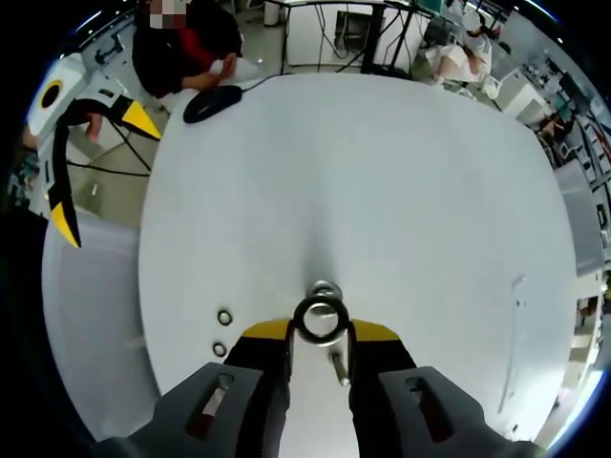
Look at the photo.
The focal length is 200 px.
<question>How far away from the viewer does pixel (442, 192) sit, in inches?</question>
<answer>9.5</answer>
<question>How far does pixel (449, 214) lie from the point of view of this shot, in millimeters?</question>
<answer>233</answer>
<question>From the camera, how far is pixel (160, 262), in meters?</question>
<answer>0.211</answer>
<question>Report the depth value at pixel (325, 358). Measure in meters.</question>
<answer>0.189</answer>
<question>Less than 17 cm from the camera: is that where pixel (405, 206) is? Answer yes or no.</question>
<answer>no</answer>
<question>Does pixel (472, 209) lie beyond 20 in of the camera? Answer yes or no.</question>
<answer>no</answer>
